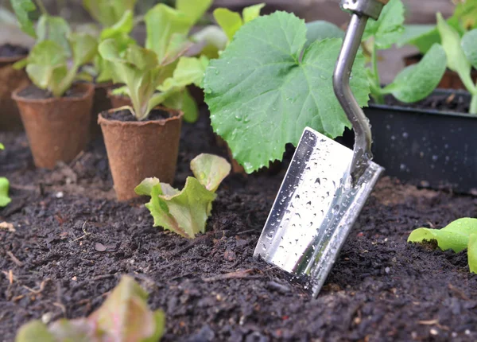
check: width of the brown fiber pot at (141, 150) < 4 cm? No.
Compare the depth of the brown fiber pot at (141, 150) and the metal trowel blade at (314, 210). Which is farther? brown fiber pot
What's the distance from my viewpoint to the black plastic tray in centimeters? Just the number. 71.7
